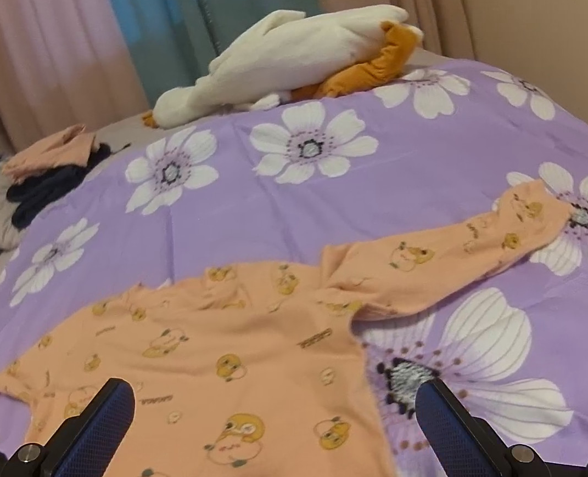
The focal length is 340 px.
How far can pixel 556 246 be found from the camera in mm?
284

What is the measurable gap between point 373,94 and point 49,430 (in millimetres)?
771

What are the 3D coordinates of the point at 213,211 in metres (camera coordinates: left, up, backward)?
(0.128, 0.045, -0.533)

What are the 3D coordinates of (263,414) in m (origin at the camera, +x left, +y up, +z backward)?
(0.022, -0.129, -0.225)

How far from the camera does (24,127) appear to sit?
4.116ft

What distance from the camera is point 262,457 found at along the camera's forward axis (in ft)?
0.641

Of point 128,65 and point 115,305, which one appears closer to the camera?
point 115,305

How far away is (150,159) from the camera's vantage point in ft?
2.319

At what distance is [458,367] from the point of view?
0.218 meters

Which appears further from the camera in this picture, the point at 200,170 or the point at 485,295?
the point at 200,170

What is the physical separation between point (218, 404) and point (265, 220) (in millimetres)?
273

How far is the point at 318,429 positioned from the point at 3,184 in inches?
48.62

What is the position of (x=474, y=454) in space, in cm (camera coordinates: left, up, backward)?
(-4.6, -5.1, -6.3)

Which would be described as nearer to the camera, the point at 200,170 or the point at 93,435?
the point at 93,435

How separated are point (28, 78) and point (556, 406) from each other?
196.5 cm

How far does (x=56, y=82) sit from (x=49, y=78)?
0.164 feet

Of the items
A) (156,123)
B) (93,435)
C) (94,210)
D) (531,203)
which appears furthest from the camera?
(156,123)

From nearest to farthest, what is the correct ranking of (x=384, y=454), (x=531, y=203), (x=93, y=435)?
(x=93, y=435) < (x=384, y=454) < (x=531, y=203)

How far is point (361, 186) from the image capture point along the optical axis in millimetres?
476

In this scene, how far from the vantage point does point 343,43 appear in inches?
25.21

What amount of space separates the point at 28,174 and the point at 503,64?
1801 mm

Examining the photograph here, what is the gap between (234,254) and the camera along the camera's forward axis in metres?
0.415

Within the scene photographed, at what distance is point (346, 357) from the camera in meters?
0.231
